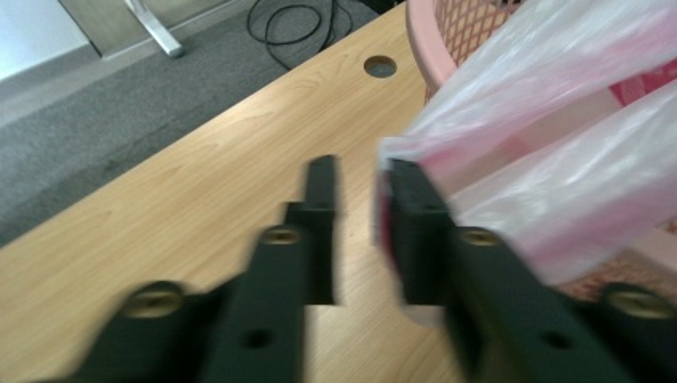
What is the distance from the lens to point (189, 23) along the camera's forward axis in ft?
5.161

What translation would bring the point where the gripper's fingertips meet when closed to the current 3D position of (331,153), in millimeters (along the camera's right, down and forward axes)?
(-19, -49, 323)

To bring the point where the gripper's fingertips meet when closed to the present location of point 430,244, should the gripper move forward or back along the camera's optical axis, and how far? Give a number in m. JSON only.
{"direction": "back", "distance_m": 0.032}

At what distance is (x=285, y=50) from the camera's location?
147.7 centimetres

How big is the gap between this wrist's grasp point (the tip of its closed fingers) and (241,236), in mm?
297

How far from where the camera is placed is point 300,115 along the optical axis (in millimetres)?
466

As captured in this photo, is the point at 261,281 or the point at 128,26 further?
the point at 128,26

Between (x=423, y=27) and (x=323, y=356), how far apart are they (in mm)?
288

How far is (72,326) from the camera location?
33.7 centimetres

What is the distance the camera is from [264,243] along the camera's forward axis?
0.249 ft

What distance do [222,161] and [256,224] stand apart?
0.099 meters

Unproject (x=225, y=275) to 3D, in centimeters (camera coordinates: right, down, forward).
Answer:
(-11.7, 8.7, 36.1)

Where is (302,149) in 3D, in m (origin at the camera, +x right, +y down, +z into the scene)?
(-0.045, -0.054, 0.438)

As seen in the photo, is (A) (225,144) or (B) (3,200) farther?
(B) (3,200)

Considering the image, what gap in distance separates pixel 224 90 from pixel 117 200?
1.056 meters

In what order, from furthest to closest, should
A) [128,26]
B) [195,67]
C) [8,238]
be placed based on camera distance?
1. [128,26]
2. [195,67]
3. [8,238]

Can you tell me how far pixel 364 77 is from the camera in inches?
19.76

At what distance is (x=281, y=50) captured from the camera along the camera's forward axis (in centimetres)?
147.7

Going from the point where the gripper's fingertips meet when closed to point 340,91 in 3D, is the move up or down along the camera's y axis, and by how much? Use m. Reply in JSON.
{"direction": "up", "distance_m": 0.143}

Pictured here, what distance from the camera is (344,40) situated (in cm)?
54.3

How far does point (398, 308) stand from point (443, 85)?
10.58 inches

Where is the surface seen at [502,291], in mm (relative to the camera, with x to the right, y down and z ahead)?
(28, 17, 59)

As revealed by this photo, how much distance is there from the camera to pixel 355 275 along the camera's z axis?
1.176ft

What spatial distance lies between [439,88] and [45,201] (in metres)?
1.403

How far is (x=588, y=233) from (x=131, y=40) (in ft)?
6.097

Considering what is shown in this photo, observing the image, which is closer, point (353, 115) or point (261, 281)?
point (261, 281)

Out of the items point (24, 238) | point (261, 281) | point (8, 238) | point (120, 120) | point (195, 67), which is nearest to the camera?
point (261, 281)
